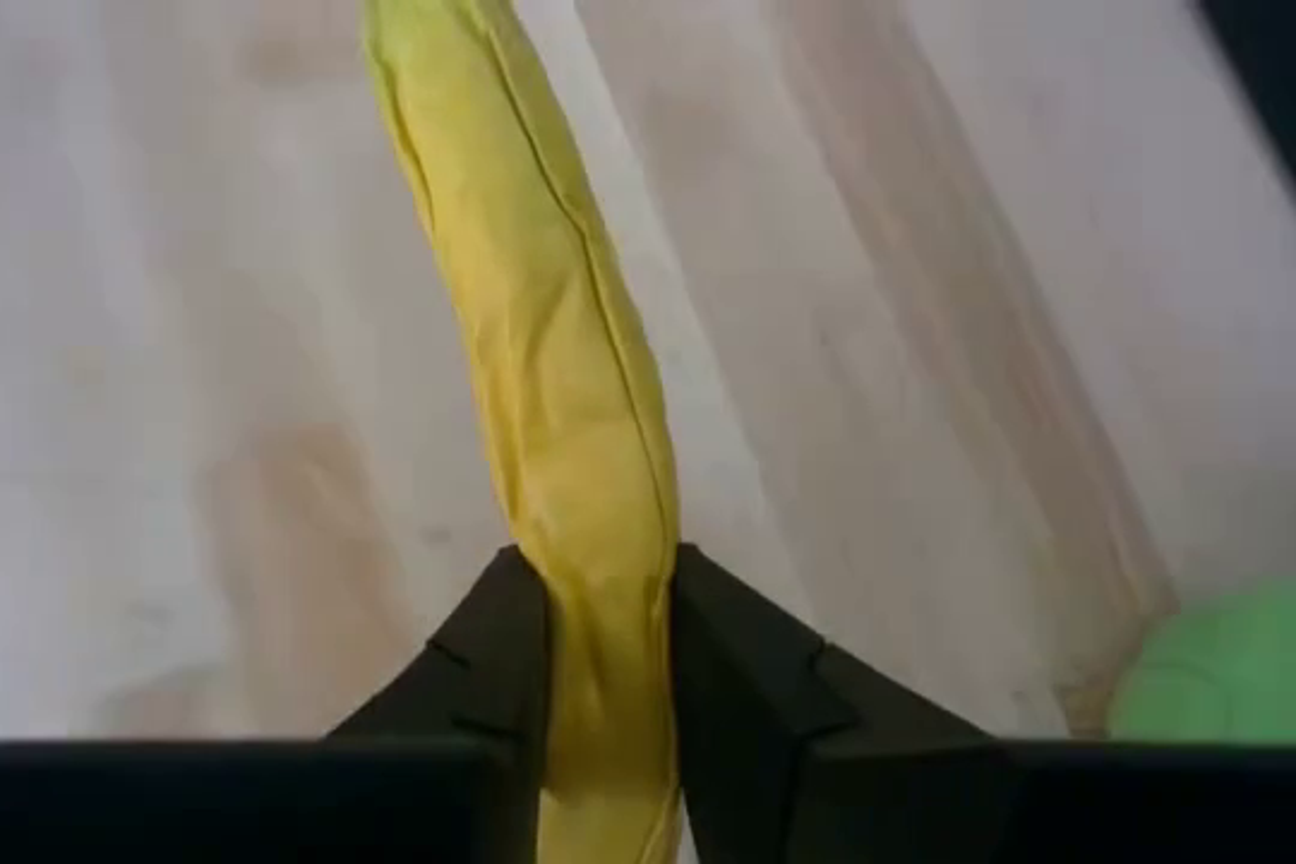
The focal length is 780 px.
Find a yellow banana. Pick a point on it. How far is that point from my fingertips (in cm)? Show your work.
Where the fingertips would meet: at (607, 574), depth ≈ 11.0 cm
Yellow banana: at (541, 361), depth ≈ 10.0 cm
Forward = object depth - fingertip depth = 10.0 - 11.0 = -1.0 cm
Right of the fingertips ≈ -0.9 cm
Down from the fingertips ≈ -2.9 cm
Total distance = √(forward² + right² + down²) = √((-1.0)² + (-0.9)² + (-2.9)²) = 3.2 cm
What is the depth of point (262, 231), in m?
0.203
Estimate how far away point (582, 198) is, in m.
0.104
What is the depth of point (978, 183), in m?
0.189
